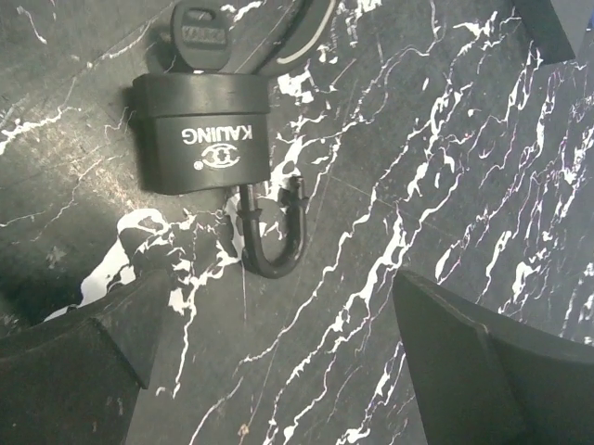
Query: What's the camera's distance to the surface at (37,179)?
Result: About 6.0 inches
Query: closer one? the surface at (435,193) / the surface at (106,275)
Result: The surface at (106,275)
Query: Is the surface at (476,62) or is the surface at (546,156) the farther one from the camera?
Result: The surface at (546,156)
